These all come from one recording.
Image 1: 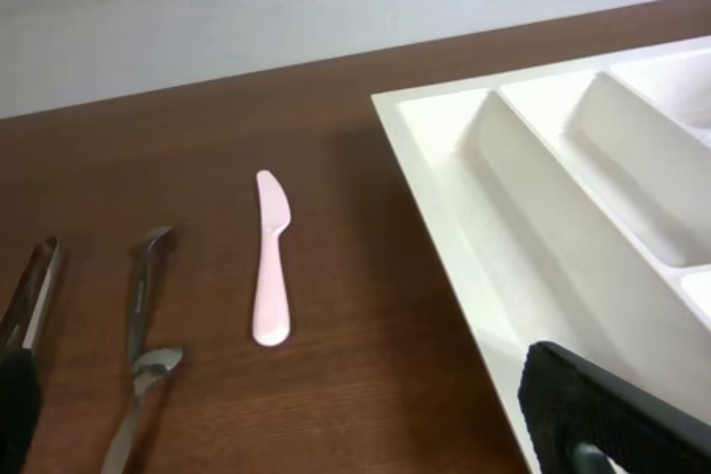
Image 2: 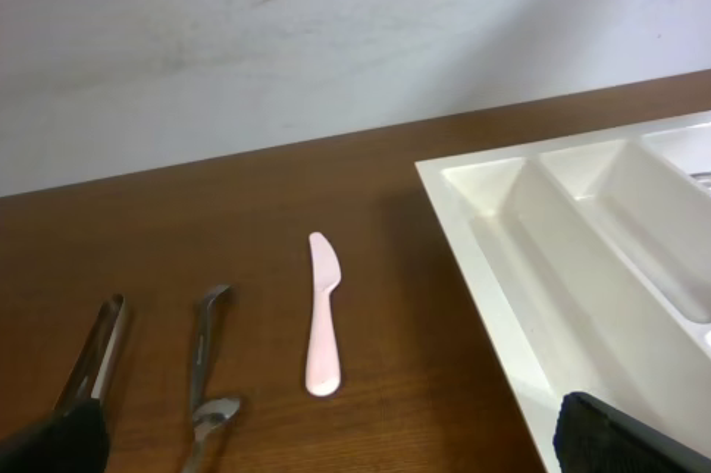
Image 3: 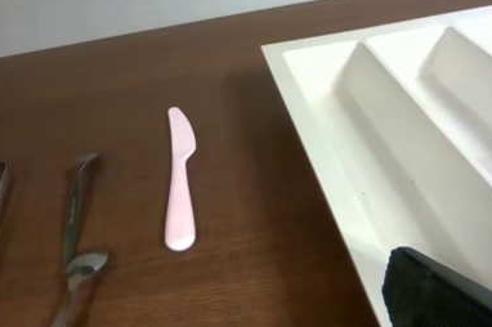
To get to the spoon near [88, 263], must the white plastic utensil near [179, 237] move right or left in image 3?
left
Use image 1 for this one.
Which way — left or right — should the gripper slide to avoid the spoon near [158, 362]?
right
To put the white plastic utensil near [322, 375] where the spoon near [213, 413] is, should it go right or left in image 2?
left
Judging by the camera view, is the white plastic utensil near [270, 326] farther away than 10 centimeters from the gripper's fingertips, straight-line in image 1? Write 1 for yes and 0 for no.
1
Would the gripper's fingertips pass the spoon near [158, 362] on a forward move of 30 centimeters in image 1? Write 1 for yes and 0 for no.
1
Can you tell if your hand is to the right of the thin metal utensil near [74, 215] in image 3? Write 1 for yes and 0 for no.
1
